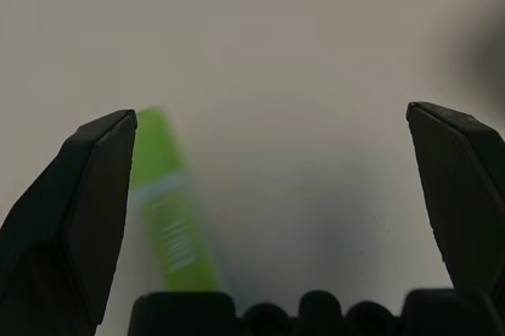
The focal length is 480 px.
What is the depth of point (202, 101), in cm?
22.1
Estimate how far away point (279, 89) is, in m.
0.220
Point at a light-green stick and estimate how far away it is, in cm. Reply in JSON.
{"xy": [168, 208], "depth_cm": 19.6}
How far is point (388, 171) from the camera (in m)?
0.198
